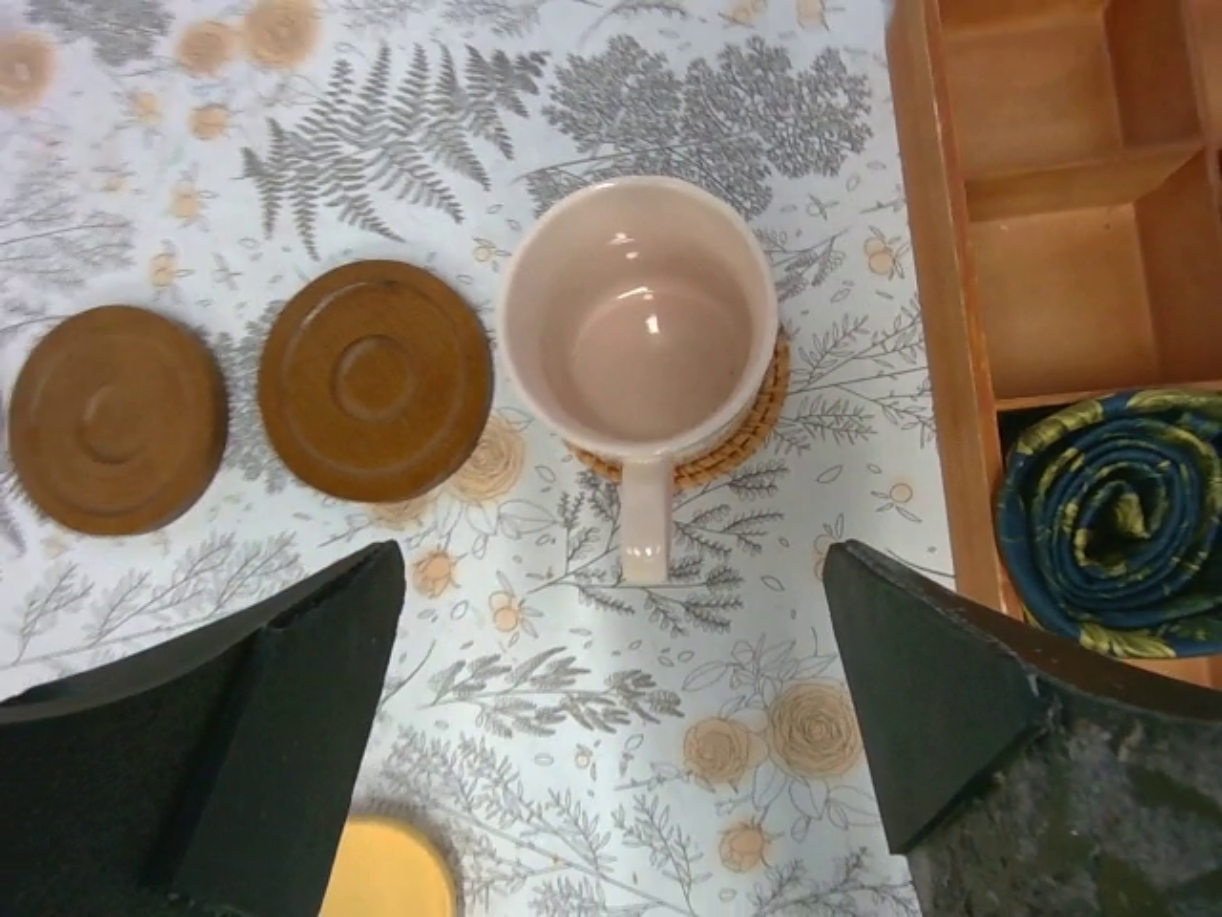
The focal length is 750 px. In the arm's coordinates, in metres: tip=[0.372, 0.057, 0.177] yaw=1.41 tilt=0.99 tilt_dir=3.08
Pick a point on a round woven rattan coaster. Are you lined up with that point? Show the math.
Round woven rattan coaster: pixel (697, 472)
Where the gripper would land, going straight down: (658, 557)
Error right in the picture ≈ 0.009 m
Error up in the picture ≈ 0.035 m
Picture right, in the arm's axes = (cos(yaw), sin(yaw)) = (cos(1.41), sin(1.41)) = (0.160, 0.987)
Picture up, in the arm's axes = (-sin(yaw), cos(yaw)) = (-0.987, 0.160)
Move = error right * picture right + error up * picture up = 0.009 * (0.160, 0.987) + 0.035 * (-0.987, 0.160) = (-0.033, 0.014) m
New position = tip + move = (0.372, 0.057) + (-0.033, 0.014) = (0.339, 0.071) m
Distance to move = sqrt((-0.033)^2 + 0.014^2) = 0.036 m
Lined up (within 0.02 m)? 0.036 >= 0.02, so no
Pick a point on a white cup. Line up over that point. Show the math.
White cup: pixel (638, 297)
Where the gripper would land, going straight down: (658, 557)
Error right in the picture ≈ -0.014 m
Error up in the picture ≈ 0.106 m
Picture right, in the arm's axes = (cos(yaw), sin(yaw)) = (cos(1.41), sin(1.41)) = (0.160, 0.987)
Picture up, in the arm's axes = (-sin(yaw), cos(yaw)) = (-0.987, 0.160)
Move = error right * picture right + error up * picture up = -0.014 * (0.160, 0.987) + 0.106 * (-0.987, 0.160) = (-0.107, 0.003) m
New position = tip + move = (0.372, 0.057) + (-0.107, 0.003) = (0.265, 0.060) m
Distance to move = sqrt((-0.107)^2 + 0.003^2) = 0.107 m
Lined up already (within 0.02 m)? 0.107 >= 0.02, so no
